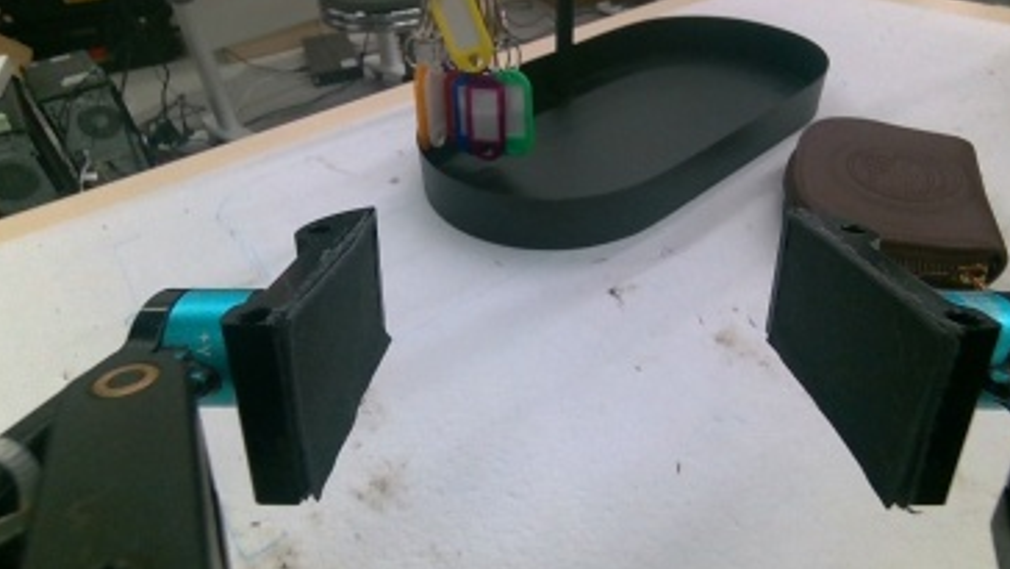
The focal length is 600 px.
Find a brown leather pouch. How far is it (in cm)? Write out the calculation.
Pixel: (908, 192)
Endpoints: (807, 131), (1002, 242)
Span in the image = √((1002 - 807)² + (242 - 131)²) = 224 px
Real span ≈ 10.3 cm
Depth = focal length × real span / span in the image = 600 × 10.3 / 224 = 27.6 cm
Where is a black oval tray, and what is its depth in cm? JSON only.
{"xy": [769, 87], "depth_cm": 42.5}
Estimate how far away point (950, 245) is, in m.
0.242
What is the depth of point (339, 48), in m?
2.197
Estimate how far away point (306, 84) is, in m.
2.071
